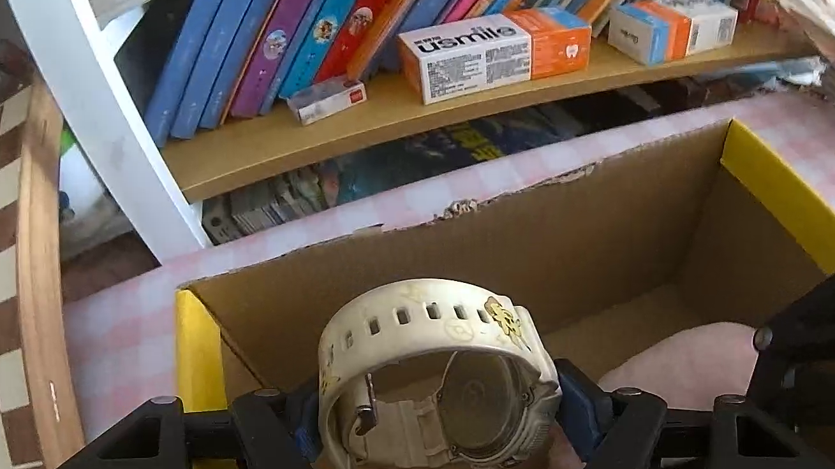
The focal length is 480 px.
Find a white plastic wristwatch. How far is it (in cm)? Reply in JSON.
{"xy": [493, 408], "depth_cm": 13.2}
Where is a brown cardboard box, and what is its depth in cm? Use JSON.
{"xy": [635, 250], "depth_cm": 21.4}
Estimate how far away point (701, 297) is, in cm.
23.9
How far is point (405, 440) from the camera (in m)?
0.140
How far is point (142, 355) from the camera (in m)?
0.257
